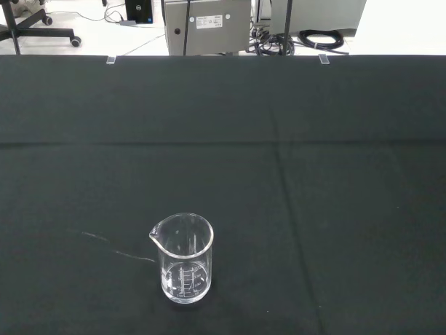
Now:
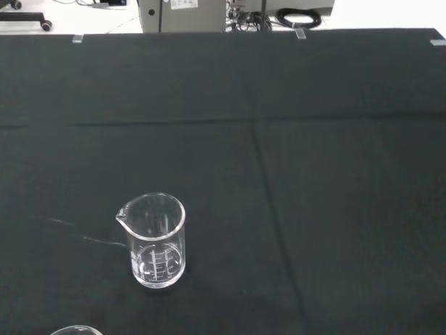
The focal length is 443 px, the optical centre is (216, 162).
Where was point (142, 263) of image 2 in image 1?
[171, 279]
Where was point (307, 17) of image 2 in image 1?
[329, 37]
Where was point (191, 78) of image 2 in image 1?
[218, 100]
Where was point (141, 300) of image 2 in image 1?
[169, 314]
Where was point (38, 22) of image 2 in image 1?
[67, 38]
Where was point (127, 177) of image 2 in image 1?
[157, 195]
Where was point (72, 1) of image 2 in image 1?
[101, 18]
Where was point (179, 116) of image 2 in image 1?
[206, 138]
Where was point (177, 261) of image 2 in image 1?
[204, 279]
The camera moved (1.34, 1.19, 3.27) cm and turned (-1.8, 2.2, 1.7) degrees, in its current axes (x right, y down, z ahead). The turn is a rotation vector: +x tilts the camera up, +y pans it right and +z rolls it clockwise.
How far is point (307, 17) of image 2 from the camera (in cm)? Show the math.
In image 1: (329, 37)
Lens distortion: small
Without the rotation = (329, 37) rotated by (1.8, -2.2, -1.7) degrees = (308, 20)
Disparity in y = 20 - 17 = 3 px, too small to triangulate
Estimated depth: about 268.4 cm
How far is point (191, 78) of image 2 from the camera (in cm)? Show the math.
In image 1: (218, 100)
Lens distortion: small
Without the rotation = (218, 100) rotated by (1.8, -2.2, -1.7) degrees = (199, 86)
Disparity in x = 199 - 191 = 8 px, too small to triangulate
Estimated depth: about 87.7 cm
